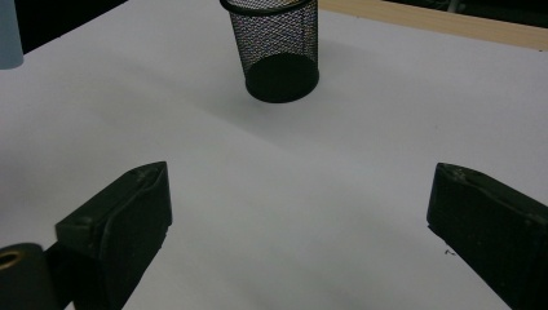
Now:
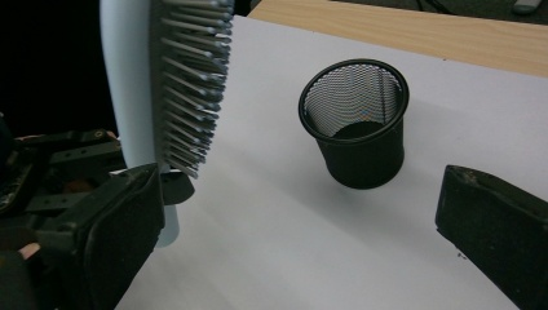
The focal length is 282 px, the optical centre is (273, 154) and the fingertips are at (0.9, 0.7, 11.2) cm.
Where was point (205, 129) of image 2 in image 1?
out of view
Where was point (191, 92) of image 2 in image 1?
out of view
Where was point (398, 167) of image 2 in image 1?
[313, 86]
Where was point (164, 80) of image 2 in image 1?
out of view
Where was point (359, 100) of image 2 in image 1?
[280, 34]
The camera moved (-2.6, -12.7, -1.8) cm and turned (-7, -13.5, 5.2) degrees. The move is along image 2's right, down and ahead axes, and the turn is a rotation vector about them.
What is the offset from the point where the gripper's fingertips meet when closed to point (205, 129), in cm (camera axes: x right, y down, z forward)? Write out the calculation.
Match in image 1: out of view, so can't triangulate
Depth by eye ≈ 12.9 cm
Right of the camera = (x − centre x) × depth ÷ focal length = (205 − 273) × 12.9 ÷ 282 = -3.1 cm
Down from the camera = (y − centre y) × depth ÷ focal length = (129 − 154) × 12.9 ÷ 282 = -1.1 cm
Offset = (right, down, depth) − fingertips = (-3.1, -1.1, 12.9) − (0.9, 0.7, 11.2) = (-4.0, -1.8, 1.7) cm
Between the fingers? no
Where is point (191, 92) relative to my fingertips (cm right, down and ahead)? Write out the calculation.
Match in image 1: out of view, so can't triangulate
Depth by eye ≈ 12.1 cm
Right of the camera = (x − centre x) × depth ÷ focal length = (191 − 273) × 12.1 ÷ 282 = -3.5 cm
Down from the camera = (y − centre y) × depth ÷ focal length = (92 − 154) × 12.1 ÷ 282 = -2.7 cm
Offset = (right, down, depth) − fingertips = (-3.5, -2.7, 12.1) − (0.9, 0.7, 11.2) = (-4.4, -3.4, 0.9) cm
Between the fingers? no
